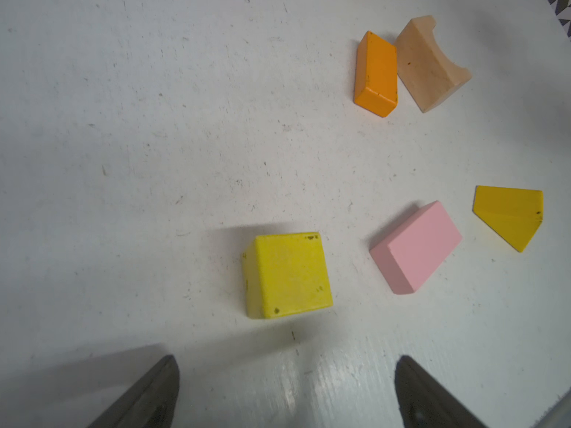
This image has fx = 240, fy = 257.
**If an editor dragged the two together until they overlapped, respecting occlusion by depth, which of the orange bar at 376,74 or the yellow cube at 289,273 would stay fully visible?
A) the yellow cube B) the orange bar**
A) the yellow cube

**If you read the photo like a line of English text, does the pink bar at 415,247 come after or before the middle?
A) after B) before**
A) after

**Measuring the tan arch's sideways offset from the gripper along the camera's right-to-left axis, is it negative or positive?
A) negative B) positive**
A) negative

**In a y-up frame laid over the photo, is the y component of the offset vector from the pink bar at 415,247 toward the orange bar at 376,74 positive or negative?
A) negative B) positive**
B) positive

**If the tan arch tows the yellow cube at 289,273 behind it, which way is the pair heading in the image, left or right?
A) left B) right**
B) right

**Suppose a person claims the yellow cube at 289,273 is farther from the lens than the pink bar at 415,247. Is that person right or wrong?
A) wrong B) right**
A) wrong

